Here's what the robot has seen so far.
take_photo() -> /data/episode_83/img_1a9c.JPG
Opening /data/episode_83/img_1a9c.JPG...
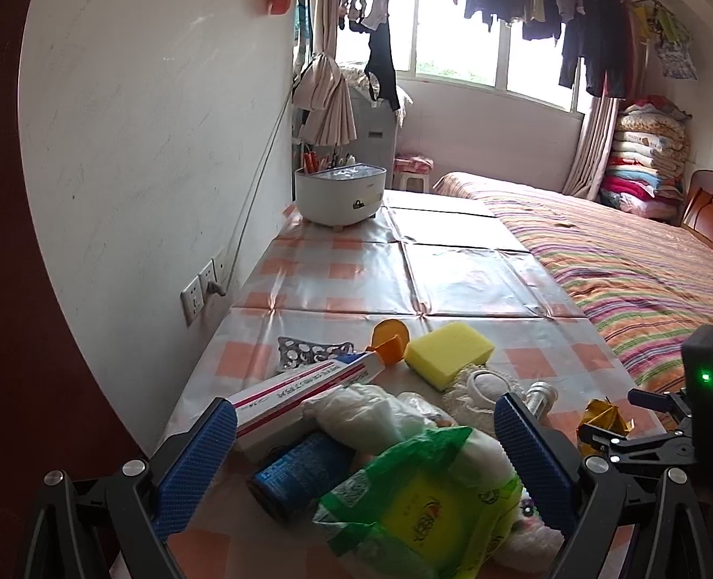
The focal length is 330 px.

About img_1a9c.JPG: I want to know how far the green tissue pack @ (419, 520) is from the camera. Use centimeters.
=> 14.6
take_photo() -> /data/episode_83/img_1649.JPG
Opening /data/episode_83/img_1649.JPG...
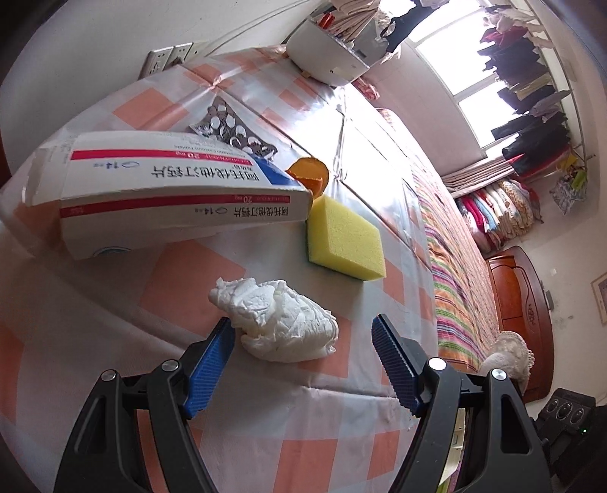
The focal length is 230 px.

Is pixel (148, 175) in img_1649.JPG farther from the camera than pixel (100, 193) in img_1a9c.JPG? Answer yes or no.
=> no
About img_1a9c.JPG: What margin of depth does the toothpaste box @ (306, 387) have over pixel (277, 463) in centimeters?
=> 4.3
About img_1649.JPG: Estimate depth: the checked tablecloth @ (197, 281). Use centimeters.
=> 13.1
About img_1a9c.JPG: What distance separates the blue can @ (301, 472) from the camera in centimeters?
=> 19.5
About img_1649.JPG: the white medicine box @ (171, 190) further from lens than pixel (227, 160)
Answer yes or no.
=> no
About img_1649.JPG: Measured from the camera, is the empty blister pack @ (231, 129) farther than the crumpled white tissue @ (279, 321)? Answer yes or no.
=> yes
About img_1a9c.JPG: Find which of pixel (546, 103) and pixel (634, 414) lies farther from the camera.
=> pixel (546, 103)
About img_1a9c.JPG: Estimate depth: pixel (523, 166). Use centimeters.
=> 247.5
